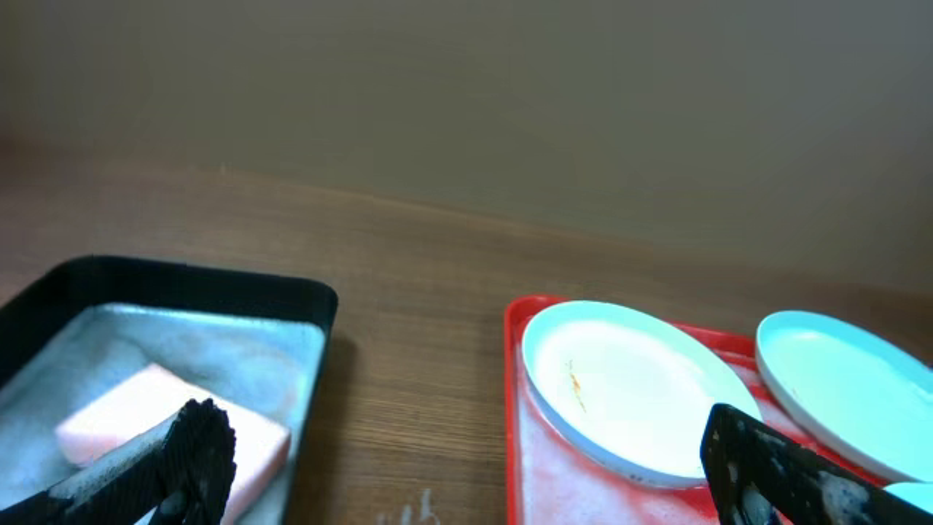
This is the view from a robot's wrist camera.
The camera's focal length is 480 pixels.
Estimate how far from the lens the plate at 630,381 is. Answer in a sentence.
The plate at 630,381 has a depth from the camera of 385 millimetres.

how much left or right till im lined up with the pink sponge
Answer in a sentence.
Relative to the jaws, the side-to-side position of the pink sponge is 165 millimetres left.

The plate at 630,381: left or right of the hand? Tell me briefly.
The plate at 630,381 is positioned to the gripper's right.

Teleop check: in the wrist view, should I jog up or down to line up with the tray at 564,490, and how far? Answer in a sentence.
To bring the jaws onto the tray at 564,490 vertically in the wrist view, the gripper should travel 178 millimetres down.

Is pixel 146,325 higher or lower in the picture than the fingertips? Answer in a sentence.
Pixel 146,325 is higher in the picture.

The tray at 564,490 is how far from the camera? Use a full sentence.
The distance between the camera and the tray at 564,490 comes out to 286 millimetres.

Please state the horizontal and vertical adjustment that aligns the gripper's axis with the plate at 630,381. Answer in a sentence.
It's 133 millimetres right and 184 millimetres down in the gripper's frame.

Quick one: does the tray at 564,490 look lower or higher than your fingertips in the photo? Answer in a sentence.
In the photo, the tray at 564,490 appears lower than the fingertips.

